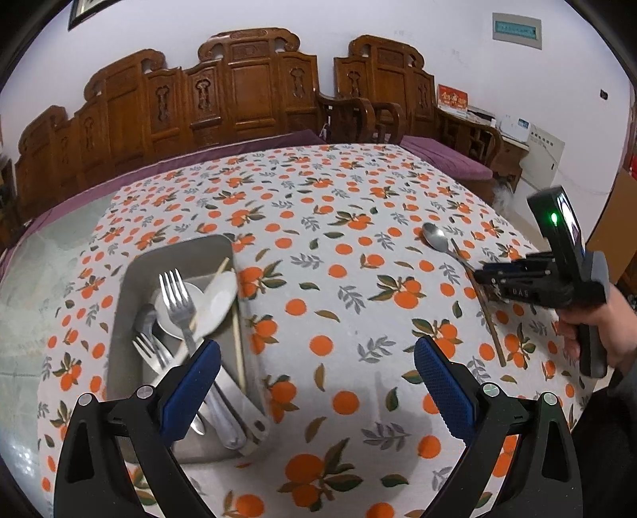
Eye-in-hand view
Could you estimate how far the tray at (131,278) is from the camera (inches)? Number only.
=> 7.9
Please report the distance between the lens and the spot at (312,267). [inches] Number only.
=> 11.2
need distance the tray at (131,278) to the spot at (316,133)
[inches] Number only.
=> 47.3
